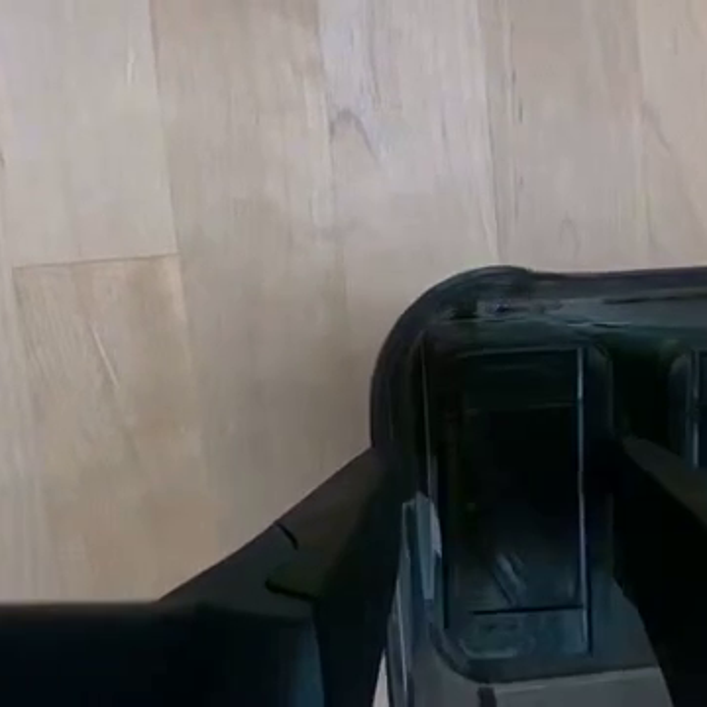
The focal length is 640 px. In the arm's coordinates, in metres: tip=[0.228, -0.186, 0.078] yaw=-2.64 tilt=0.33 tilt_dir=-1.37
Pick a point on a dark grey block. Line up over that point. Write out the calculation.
Dark grey block: at (507, 482)
Where the gripper would land: (499, 462)
Gap right in the image ~ 0.001 m
Gap up in the image ~ -0.003 m
Image right, in the arm's axes = (cos(yaw), sin(yaw)) = (cos(-2.64), sin(-2.64)) = (-0.877, -0.481)
Image up, in the arm's axes = (-sin(yaw), cos(yaw)) = (0.481, -0.877)
Move = gap right * image right + gap up * image up = 0.001 * (-0.877, -0.481) + (-0.003) * (0.481, -0.877) = (-0.002, 0.002) m
New position = tip + move = (0.228, -0.186) + (-0.002, 0.002) = (0.226, -0.184) m
Length of the move = sqrt((-0.002)**2 + 0.002**2) = 0.003 m
Already lined up (within 0.02 m)? 0.003 < 0.02, so yes
